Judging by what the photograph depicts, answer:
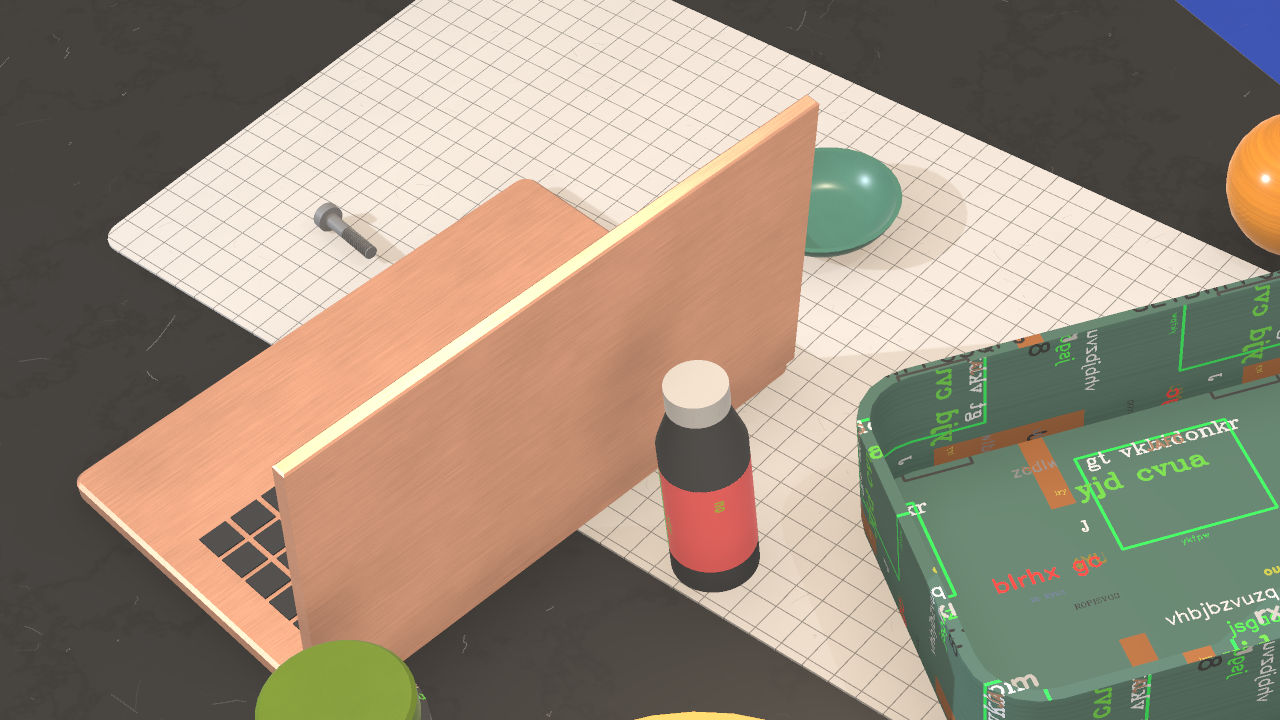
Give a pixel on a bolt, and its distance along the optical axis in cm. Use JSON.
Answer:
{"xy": [334, 222], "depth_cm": 141.3}

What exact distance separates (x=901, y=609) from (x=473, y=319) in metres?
0.292

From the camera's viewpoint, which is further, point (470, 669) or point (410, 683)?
point (470, 669)

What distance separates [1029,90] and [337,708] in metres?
0.593

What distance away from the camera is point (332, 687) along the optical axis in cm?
108.3

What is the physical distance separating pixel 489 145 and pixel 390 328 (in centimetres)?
16.1

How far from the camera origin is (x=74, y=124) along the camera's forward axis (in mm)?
1513

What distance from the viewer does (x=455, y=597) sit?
1205 millimetres

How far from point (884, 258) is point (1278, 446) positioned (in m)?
0.236

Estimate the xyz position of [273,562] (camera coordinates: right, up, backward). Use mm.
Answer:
(-176, -97, -1244)

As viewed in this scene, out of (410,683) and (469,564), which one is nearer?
(410,683)

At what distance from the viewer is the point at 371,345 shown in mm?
1342

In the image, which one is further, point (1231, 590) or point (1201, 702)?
point (1231, 590)

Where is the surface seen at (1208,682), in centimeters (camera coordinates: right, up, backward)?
(24.1, -13.7, -109.4)

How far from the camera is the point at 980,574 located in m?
1.209

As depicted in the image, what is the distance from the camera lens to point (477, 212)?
140.6cm

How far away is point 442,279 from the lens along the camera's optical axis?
4.500 feet

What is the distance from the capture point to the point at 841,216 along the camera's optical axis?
138.8 centimetres
